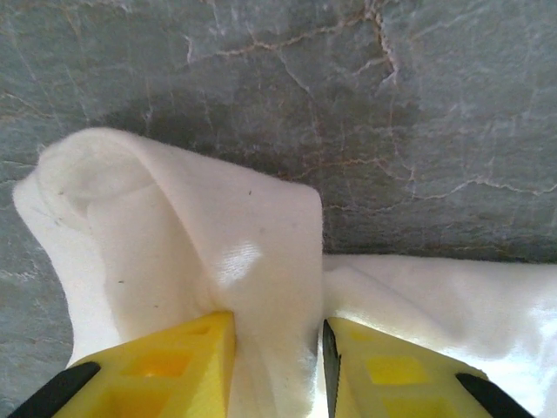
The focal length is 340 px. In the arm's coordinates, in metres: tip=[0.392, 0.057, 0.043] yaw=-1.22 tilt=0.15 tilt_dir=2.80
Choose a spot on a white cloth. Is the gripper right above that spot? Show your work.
White cloth: pixel (161, 235)
Spot straight below the gripper: (279, 331)
Offset right in the picture ≈ -0.034 m
Offset up in the picture ≈ 0.022 m
Picture right, in the arm's axes = (cos(yaw), sin(yaw)) = (cos(-1.22), sin(-1.22)) = (0.344, -0.939)
Picture up, in the arm's axes = (-sin(yaw), cos(yaw)) = (0.939, 0.344)
Move = offset right × picture right + offset up × picture up = -0.034 × (0.344, -0.939) + 0.022 × (0.939, 0.344) = (0.009, 0.039) m
Goal = tip + move = (0.392, 0.057) + (0.009, 0.039) = (0.401, 0.096) m
Distance to move = √(0.009² + 0.039²) = 0.040 m
Lined up (within 0.02 m)? 0.040 ≥ 0.02, so no
